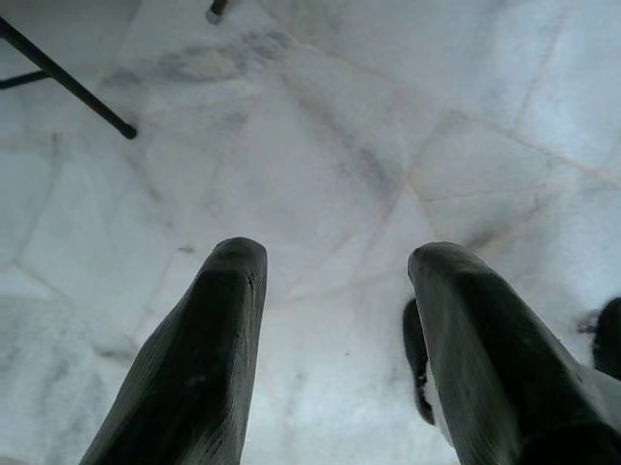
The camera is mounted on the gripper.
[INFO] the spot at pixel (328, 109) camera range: 676 mm
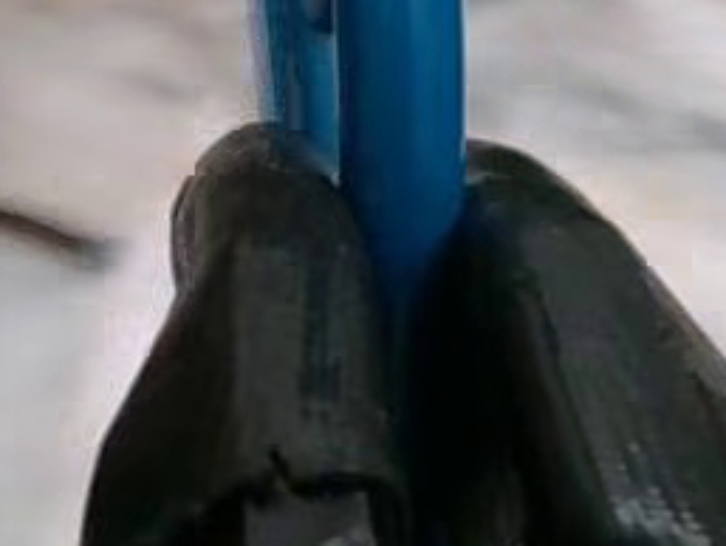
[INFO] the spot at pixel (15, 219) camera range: 833 mm
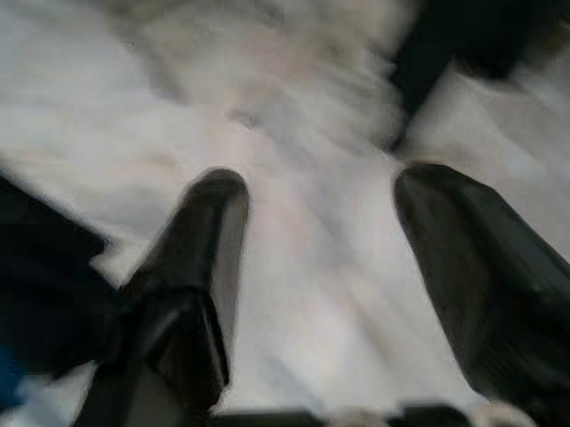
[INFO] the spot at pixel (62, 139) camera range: 878 mm
